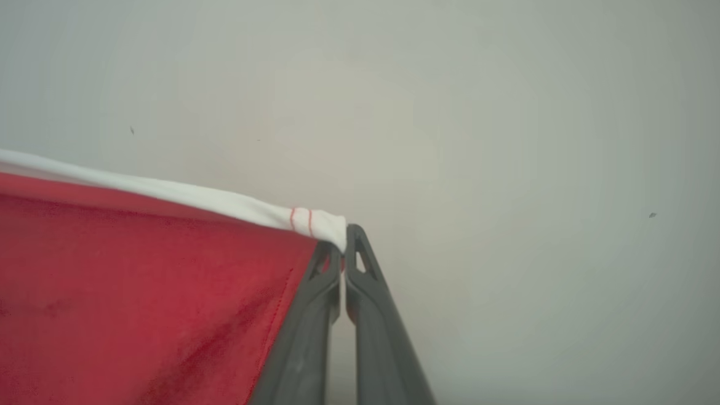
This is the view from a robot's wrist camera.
**I need to know if the plain wall located at (514, 106) is closer than 700 mm to the camera. Write 1 for yes and 0 for no.**
1

**distance from the surface at (589, 41) to the surface at (645, 99)? Report lengths in mm. A rough figure will do.**
~76 mm

**How far from the camera would you say the surface at (419, 74) is? Report lengths in mm. A rough figure will do.**
~310 mm

